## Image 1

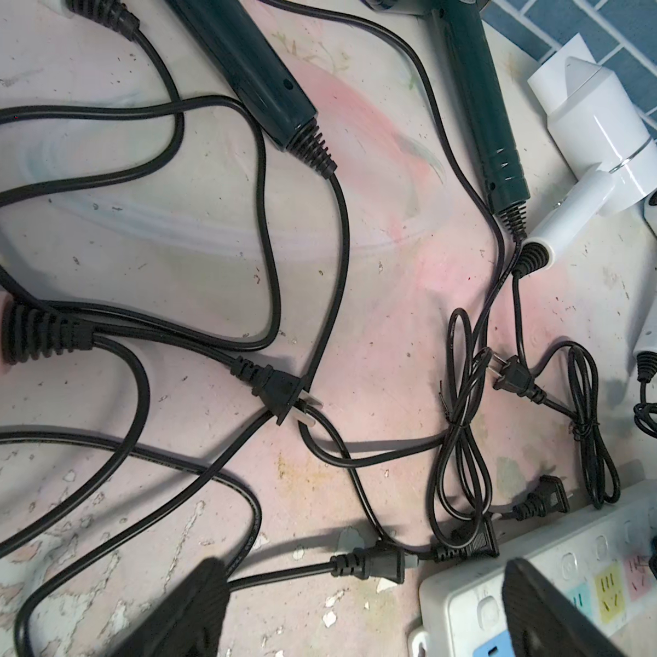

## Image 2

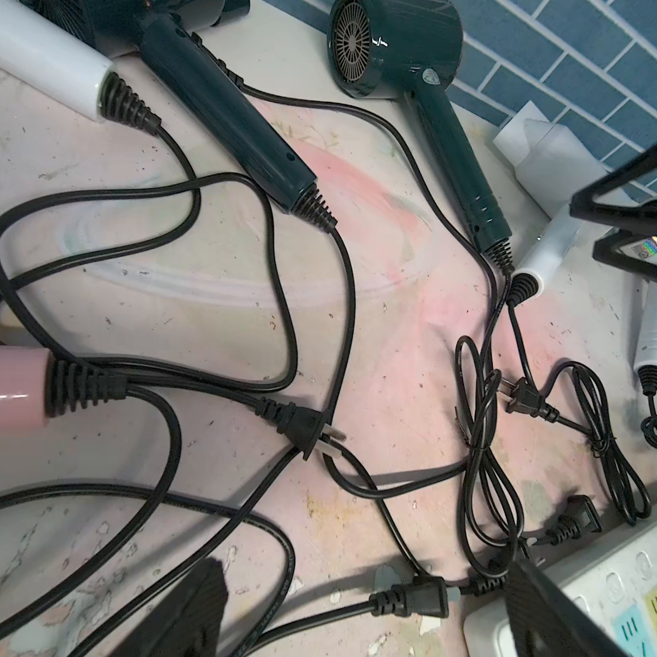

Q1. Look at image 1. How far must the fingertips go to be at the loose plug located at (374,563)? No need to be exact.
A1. 12 centimeters from the fingertips.

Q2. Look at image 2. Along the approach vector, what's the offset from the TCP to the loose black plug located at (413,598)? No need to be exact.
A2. 6 centimeters more.

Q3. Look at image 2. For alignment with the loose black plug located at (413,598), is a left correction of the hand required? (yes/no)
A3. no

